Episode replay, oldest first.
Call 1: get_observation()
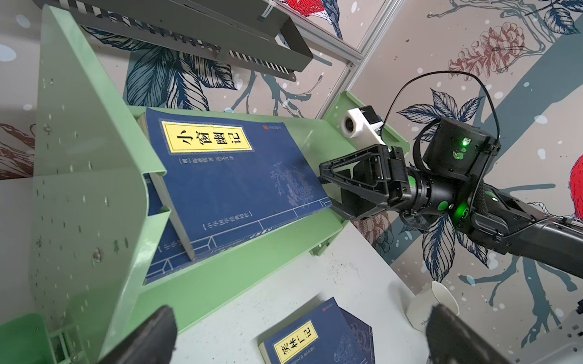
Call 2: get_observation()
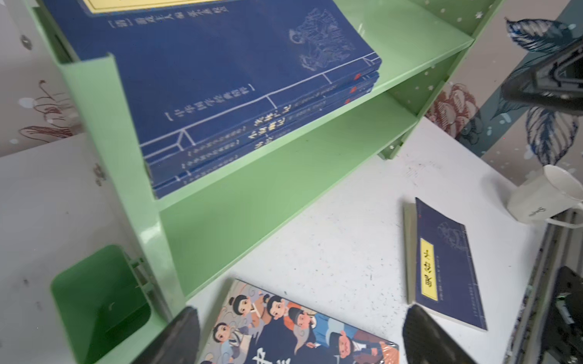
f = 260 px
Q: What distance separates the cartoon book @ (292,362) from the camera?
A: Looks like 31.7 cm.
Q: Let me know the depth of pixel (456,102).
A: About 71.8 cm.
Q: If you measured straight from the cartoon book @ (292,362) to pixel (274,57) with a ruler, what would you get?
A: approx 31.5 cm
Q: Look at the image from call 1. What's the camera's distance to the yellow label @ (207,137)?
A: Looks like 27.4 cm.
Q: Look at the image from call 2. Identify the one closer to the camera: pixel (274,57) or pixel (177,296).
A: That's pixel (274,57).
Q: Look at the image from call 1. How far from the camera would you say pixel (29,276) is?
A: It's 36.9 cm away.
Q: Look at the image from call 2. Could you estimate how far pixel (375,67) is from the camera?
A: Depth: 20.2 cm.
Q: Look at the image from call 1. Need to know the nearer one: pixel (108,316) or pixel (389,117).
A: Pixel (108,316) is closest.
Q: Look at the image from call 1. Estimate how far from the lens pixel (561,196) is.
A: Around 58.8 cm.
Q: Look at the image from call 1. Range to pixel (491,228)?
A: 31.4 cm, roughly.
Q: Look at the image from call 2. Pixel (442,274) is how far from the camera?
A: Roughly 43.6 cm.
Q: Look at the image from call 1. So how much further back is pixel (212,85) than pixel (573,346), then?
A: Around 23.5 cm, I think.
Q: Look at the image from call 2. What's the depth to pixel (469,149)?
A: About 74.9 cm from the camera.
